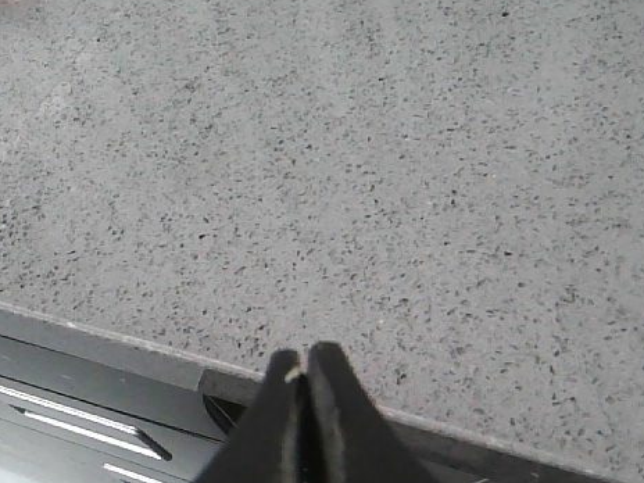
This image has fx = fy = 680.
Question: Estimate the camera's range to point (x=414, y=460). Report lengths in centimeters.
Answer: 8.0 centimeters from the camera.

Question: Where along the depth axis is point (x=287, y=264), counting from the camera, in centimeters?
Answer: That's 28.9 centimeters.

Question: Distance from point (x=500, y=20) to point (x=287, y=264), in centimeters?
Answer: It's about 17.2 centimeters.

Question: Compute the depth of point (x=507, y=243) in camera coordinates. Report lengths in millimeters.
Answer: Close to 274 millimeters.

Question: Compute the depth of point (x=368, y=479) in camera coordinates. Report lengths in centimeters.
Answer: Looks like 7.6 centimeters.

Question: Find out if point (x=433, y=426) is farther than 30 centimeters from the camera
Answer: Nope.

